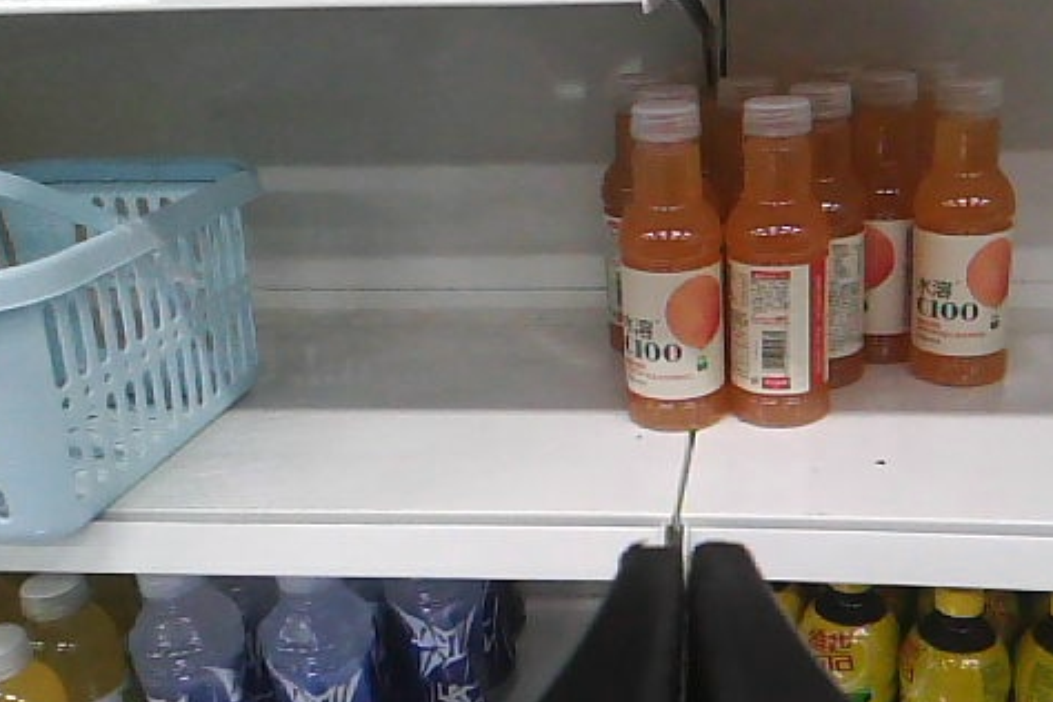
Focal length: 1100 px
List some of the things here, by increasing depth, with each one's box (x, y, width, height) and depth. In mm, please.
orange sauce bottle: [724, 96, 107, 331], 640 mm
orange sauce bottle: [620, 98, 109, 333], 641 mm
orange sauce bottle: [791, 82, 73, 307], 678 mm
orange sauce bottle: [911, 78, 104, 309], 692 mm
orange sauce bottle: [855, 69, 62, 293], 717 mm
orange sauce bottle: [600, 71, 58, 280], 757 mm

